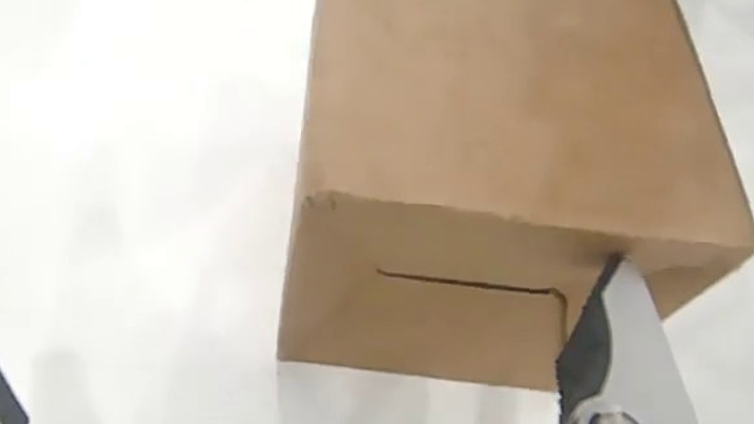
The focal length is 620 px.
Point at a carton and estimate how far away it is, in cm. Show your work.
Position in the image: (517, 125)
Endpoints: (302, 140), (746, 195)
Apparent size = √((746 - 302)² + (195 - 140)²) = 447 px
Actual size ≈ 8.0 cm
Depth = focal length × actual size / apparent size = 620 × 8.0 / 447 = 11.1 cm
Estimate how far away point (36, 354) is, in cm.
16.7
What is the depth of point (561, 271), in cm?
11.6
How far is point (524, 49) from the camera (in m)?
0.121
